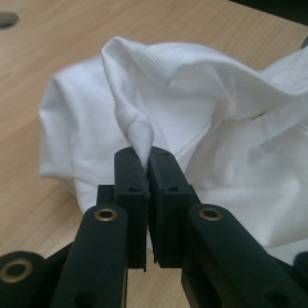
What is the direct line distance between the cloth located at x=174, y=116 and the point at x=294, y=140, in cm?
Estimated: 6.2 cm.
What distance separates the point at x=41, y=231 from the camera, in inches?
The point at x=41, y=231 sits about 7.5 in away.
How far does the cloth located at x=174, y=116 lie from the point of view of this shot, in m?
That's 0.116 m.
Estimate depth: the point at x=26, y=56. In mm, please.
308 mm or so.
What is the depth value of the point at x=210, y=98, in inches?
4.5 in from the camera.
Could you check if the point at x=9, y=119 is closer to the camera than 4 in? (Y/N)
N
